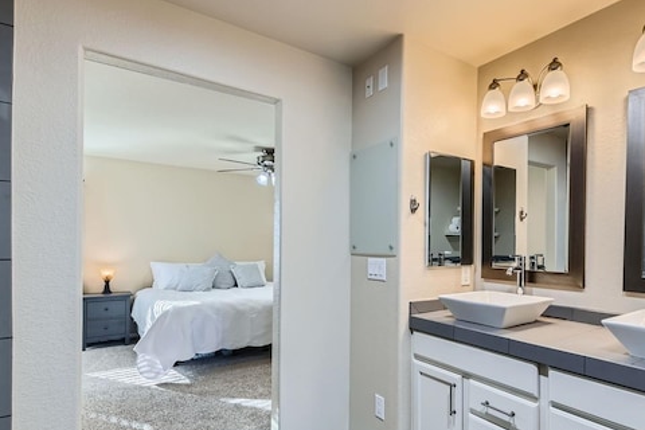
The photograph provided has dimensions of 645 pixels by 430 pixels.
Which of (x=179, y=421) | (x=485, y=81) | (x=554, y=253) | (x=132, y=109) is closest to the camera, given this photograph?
(x=554, y=253)

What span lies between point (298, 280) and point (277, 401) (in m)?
0.70

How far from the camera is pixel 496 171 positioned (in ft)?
7.47

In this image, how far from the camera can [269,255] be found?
676cm

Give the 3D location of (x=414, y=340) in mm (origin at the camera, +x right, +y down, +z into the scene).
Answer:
(508, 690, 2044)

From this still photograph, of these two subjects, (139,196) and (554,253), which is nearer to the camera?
(554,253)

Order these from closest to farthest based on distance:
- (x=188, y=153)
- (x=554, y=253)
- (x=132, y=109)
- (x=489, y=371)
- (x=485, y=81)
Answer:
(x=489, y=371), (x=554, y=253), (x=485, y=81), (x=132, y=109), (x=188, y=153)

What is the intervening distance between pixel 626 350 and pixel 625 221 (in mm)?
705

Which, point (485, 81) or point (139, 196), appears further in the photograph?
point (139, 196)

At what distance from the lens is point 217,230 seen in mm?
6393

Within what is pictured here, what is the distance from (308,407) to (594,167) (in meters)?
2.05

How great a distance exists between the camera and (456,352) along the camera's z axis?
178 centimetres

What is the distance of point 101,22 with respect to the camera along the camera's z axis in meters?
1.88

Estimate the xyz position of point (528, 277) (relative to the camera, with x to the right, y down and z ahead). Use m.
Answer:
(1.17, 0.36, 2.07)

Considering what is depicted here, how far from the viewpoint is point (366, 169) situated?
2.36 meters

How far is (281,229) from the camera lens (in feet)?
7.39

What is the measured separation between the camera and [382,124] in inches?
88.9

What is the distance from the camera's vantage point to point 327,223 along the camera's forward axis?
7.90 ft

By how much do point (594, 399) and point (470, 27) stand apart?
1801 mm

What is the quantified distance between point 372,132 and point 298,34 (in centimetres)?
66

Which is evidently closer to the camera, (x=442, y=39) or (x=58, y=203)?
(x=58, y=203)

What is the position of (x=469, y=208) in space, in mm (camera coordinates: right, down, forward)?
(919, -35, 2335)

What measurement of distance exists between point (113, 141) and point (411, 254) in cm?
398
